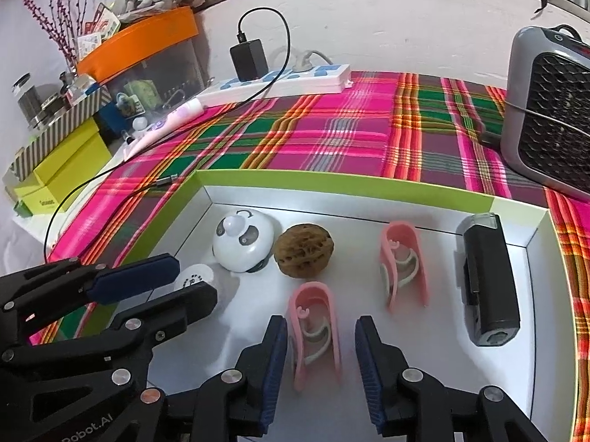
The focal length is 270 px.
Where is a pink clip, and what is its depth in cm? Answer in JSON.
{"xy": [400, 251], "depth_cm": 13.5}
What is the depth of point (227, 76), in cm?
50.3
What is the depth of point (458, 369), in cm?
10.9
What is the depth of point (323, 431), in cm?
10.3
